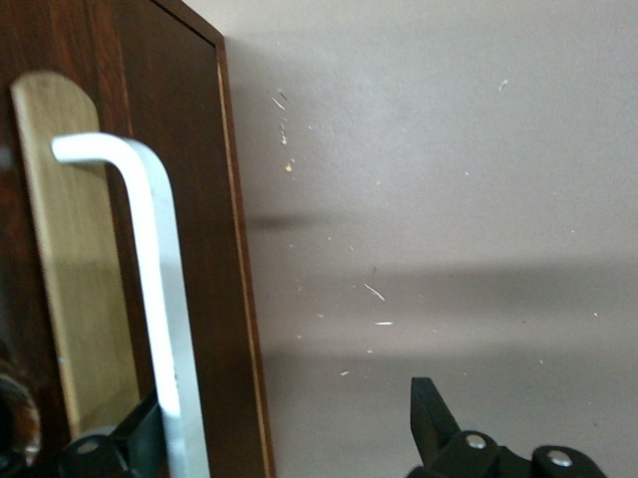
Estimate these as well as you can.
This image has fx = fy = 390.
Say how far the spot at pixel <62, 187> is from the spot at pixel <608, 453>. Report lengths in centimetres. Just the number.
=> 32.7
For this image, determine the depth of the spot at pixel <222, 93>. Report lengths in centimetres. Just the number.
=> 25.8
Tell me the distance from the viewpoint to the spot at pixel <62, 187>. Report lengths in centimetres. Just the number.
=> 12.6
how far is it the spot at pixel <455, 128> to the spot at pixel <222, 93>
Report lengths in centimetres. Just the number.
=> 15.3
distance camera the spot at pixel <423, 74>
Report lengths in centimetres. Just the number.
=> 23.7
What's the distance to the spot at pixel <568, 395> from the camera position in centimetres? Just the number.
=> 24.3
